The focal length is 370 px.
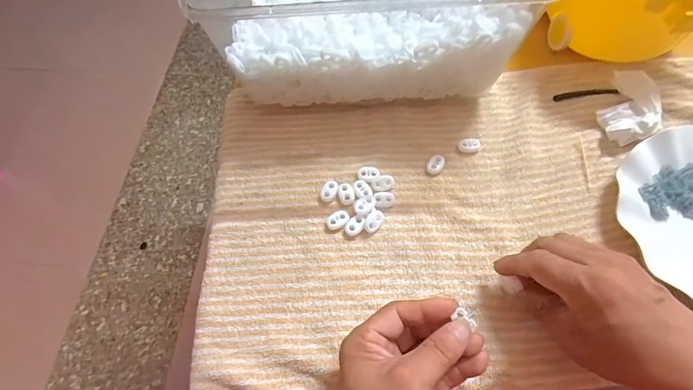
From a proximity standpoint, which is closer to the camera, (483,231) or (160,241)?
(483,231)

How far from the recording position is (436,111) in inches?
16.02

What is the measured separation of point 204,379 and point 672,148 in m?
0.476

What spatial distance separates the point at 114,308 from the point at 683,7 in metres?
1.041

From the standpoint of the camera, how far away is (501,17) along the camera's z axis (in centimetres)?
32.9

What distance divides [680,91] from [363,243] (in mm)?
384

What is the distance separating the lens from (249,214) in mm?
366

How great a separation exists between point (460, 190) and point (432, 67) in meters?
0.121

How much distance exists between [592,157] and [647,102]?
80 millimetres

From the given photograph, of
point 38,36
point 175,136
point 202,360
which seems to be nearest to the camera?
point 202,360

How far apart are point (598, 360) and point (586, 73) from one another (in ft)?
1.032

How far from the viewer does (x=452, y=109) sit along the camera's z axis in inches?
16.02

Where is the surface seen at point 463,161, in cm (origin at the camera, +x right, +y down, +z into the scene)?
(12.0, -3.4, 38.1)

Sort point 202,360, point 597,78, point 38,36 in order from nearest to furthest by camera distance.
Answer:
point 202,360 → point 597,78 → point 38,36

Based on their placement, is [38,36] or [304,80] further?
[38,36]

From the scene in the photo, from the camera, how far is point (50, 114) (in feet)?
4.067

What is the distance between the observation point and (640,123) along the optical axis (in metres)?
0.369

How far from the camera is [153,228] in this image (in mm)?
909

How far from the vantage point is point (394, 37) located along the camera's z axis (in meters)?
0.359

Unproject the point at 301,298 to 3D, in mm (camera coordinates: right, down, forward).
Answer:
(-40, 91, 328)

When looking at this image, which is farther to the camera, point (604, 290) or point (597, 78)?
point (597, 78)

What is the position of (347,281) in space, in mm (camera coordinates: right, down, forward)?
(1, 78, 333)

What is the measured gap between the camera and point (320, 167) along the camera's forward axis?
0.384 metres
